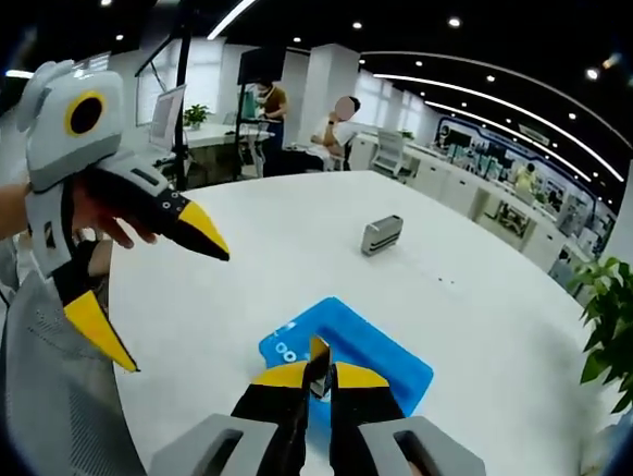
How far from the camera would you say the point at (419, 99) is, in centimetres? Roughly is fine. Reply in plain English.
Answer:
The point at (419, 99) appears at a camera distance of 489 cm.
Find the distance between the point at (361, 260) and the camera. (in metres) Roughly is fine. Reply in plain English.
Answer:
From the lens, the point at (361, 260) is about 0.46 m away.
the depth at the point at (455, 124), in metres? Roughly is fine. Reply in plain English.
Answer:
The z-distance from the camera to the point at (455, 124) is 4.82 m.
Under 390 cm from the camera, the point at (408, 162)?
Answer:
yes
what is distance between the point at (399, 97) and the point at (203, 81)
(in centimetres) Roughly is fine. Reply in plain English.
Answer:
Measured in 3D, the distance from the point at (399, 97) to the point at (203, 81) is 438 cm.
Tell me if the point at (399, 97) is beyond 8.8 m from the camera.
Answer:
no
